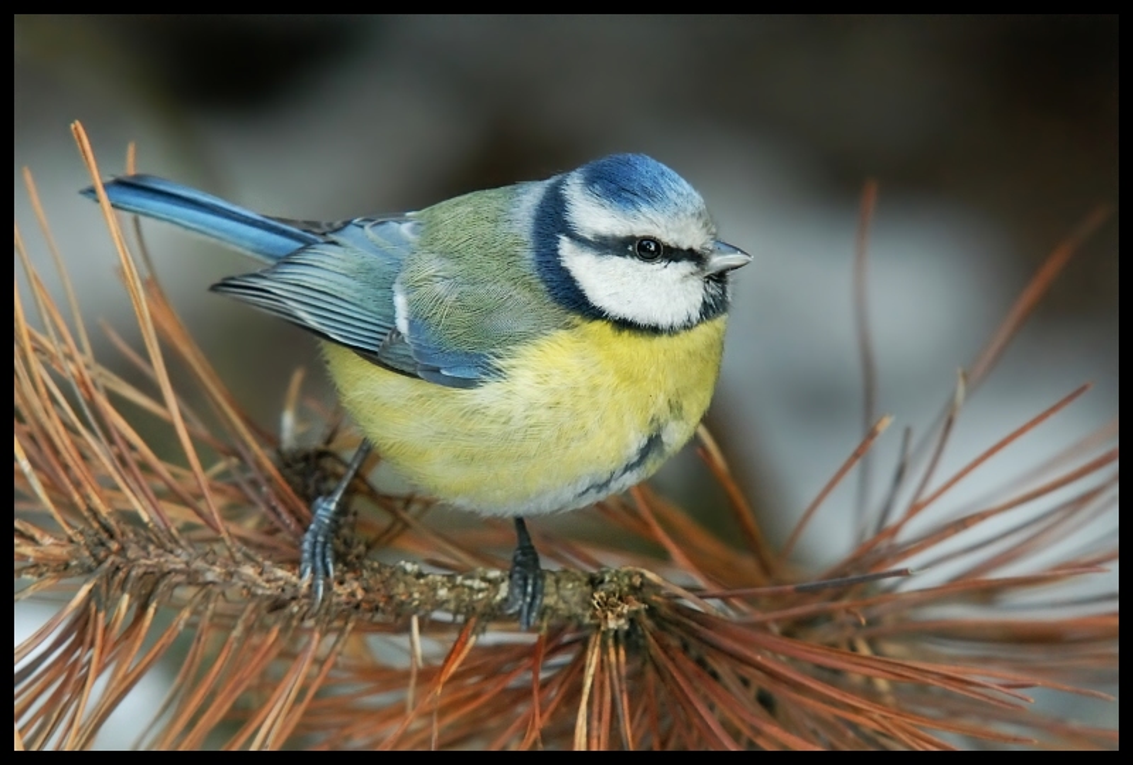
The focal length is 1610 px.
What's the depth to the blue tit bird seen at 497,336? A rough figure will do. approximately 25 cm
